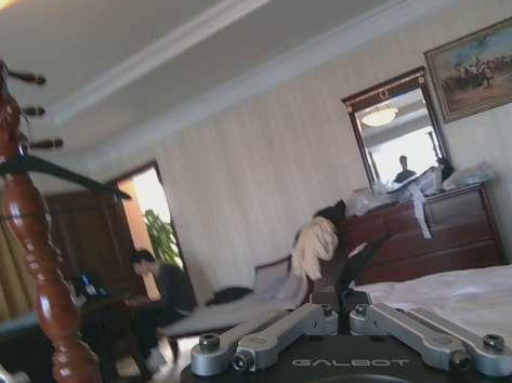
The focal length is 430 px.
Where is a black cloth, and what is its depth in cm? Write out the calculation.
Pixel: (176, 294)
Edges: (170, 264), (180, 309)
Size in the image = √((180 − 170)² + (309 − 264)²) = 46 px
True size ≈ 44.2 cm
Distance = focal length × true size / size in the image = 430 × 44.2 / 46 = 413.2 cm
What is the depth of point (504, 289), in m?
1.304
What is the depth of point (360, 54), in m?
3.741
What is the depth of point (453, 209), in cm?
304.5
